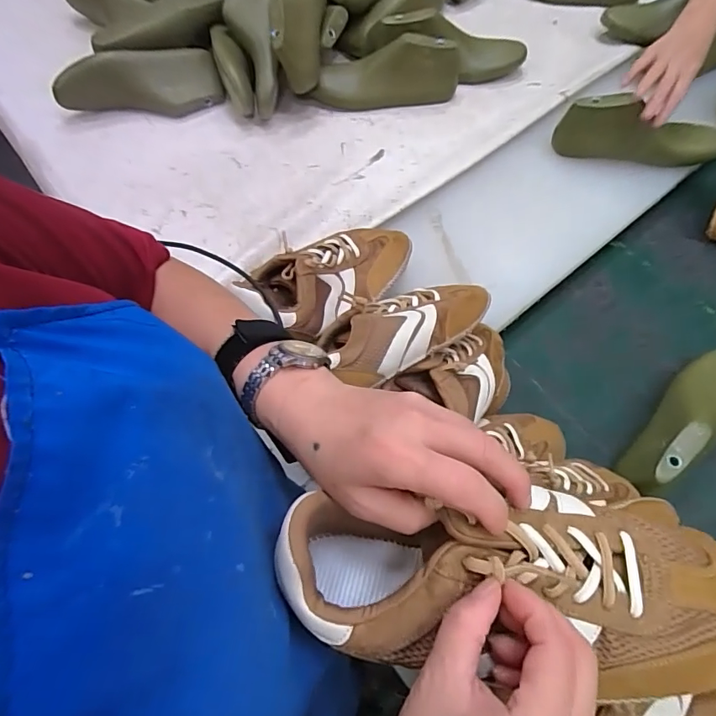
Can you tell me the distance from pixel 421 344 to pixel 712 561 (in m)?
0.290

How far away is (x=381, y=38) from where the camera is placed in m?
0.842

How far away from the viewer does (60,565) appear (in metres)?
0.163

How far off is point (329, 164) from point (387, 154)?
0.098m

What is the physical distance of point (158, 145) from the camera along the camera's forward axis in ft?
2.585

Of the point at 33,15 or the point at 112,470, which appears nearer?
the point at 112,470

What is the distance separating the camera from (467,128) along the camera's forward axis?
829 mm

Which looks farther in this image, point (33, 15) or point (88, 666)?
point (33, 15)

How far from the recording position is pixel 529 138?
2.663 ft

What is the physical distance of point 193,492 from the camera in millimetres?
211

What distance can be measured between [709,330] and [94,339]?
2.657 feet

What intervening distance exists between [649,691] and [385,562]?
0.491 feet

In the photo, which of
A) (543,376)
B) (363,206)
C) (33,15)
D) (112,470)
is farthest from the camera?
(33,15)

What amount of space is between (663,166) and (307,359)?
788 millimetres

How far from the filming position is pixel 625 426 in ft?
2.087

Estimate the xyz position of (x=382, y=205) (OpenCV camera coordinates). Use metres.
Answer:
(0.038, -0.231, 0.727)

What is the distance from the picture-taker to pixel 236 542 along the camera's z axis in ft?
0.732

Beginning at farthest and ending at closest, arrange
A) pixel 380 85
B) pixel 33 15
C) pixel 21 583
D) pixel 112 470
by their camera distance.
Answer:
pixel 33 15, pixel 380 85, pixel 112 470, pixel 21 583

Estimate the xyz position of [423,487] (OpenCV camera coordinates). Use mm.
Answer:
(31, 62, 229)

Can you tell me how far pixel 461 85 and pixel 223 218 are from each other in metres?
0.501

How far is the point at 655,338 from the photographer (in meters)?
0.701

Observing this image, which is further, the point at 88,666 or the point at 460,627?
the point at 460,627

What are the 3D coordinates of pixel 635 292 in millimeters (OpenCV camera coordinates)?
(430, -102, 742)
